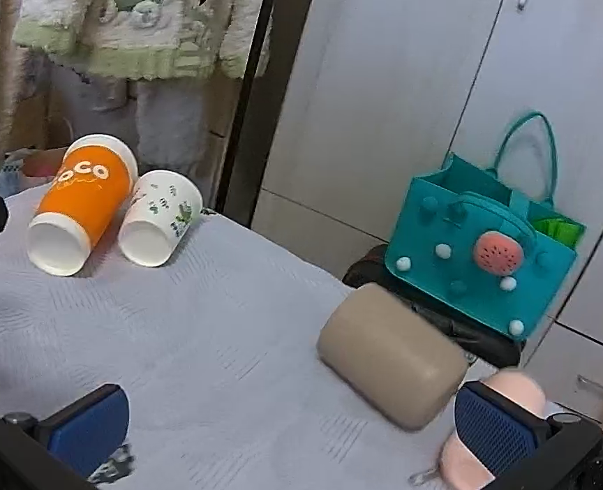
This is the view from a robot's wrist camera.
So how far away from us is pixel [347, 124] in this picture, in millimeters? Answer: 1008 mm
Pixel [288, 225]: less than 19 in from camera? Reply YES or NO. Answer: NO
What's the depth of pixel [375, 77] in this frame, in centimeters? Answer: 95.2 cm
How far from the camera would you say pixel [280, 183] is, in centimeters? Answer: 110.6 cm
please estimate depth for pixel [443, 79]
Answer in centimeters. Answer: 90.7 cm
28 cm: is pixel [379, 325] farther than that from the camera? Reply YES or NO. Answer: YES
